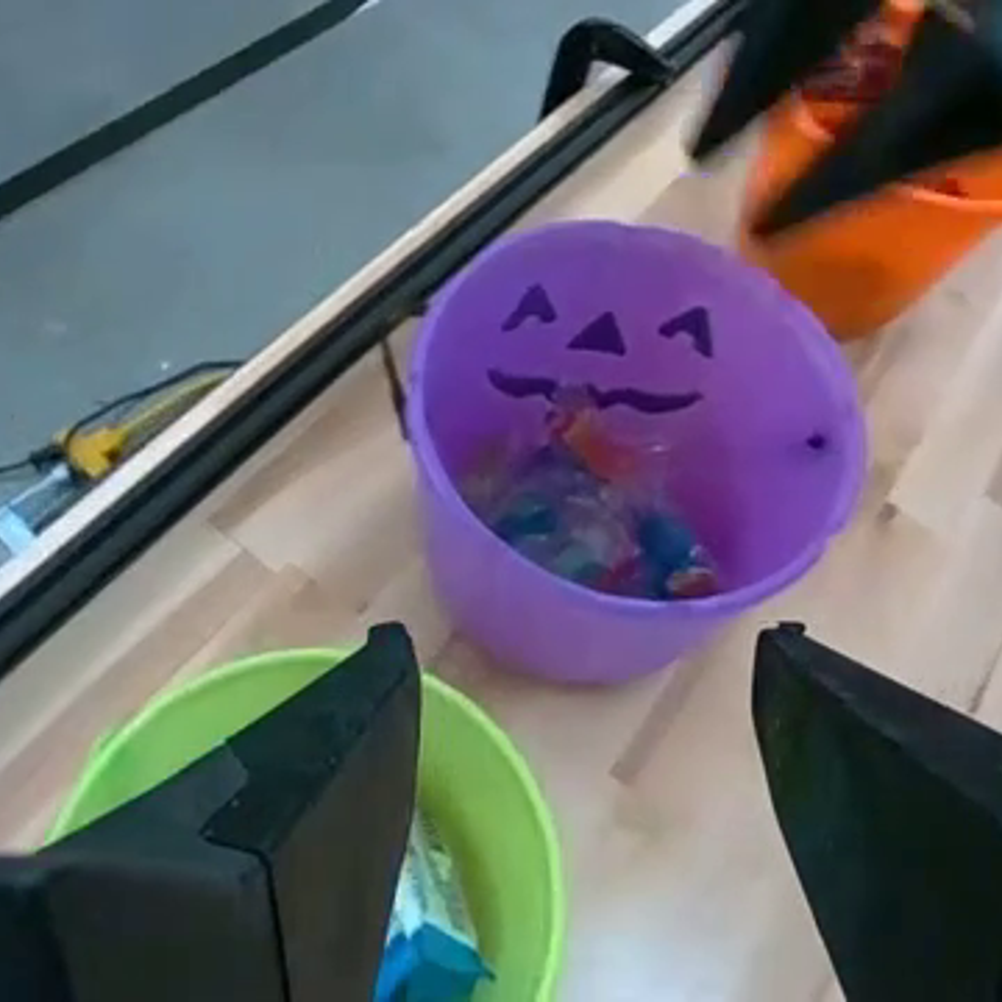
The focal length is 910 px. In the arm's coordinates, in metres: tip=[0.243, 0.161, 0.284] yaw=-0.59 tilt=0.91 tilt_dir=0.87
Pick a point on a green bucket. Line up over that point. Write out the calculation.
Green bucket: at (480, 789)
Where the gripper would land: (449, 921)
Offset right in the image ~ 0.007 m
Offset up in the image ~ 0.037 m
Image right, in the arm's axes = (cos(yaw), sin(yaw)) = (cos(-0.59), sin(-0.59)) = (0.831, -0.556)
Image up, in the arm's axes = (-sin(yaw), cos(yaw)) = (0.556, 0.831)
Move = offset right * image right + offset up * image up = 0.007 * (0.831, -0.556) + 0.037 * (0.556, 0.831) = (0.026, 0.027) m
Goal = tip + move = (0.243, 0.161) + (0.026, 0.027) = (0.269, 0.188) m
Length of the move = sqrt(0.026**2 + 0.027**2) = 0.037 m
Already lined up (within 0.02 m)? 0.037 >= 0.02, so no
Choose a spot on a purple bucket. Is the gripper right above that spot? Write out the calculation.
Purple bucket: at (597, 304)
Where the gripper would land: (449, 921)
Offset right in the image ~ 0.057 m
Offset up in the image ~ 0.253 m
Image right, in the arm's axes = (cos(yaw), sin(yaw)) = (cos(-0.59), sin(-0.59)) = (0.831, -0.556)
Image up, in the arm's axes = (-sin(yaw), cos(yaw)) = (0.556, 0.831)
Move = offset right * image right + offset up * image up = 0.057 * (0.831, -0.556) + 0.253 * (0.556, 0.831) = (0.188, 0.179) m
Goal = tip + move = (0.243, 0.161) + (0.188, 0.179) = (0.431, 0.340) m
Length of the move = sqrt(0.188**2 + 0.179**2) = 0.260 m
Lined up (within 0.02 m)? 0.260 >= 0.02, so no
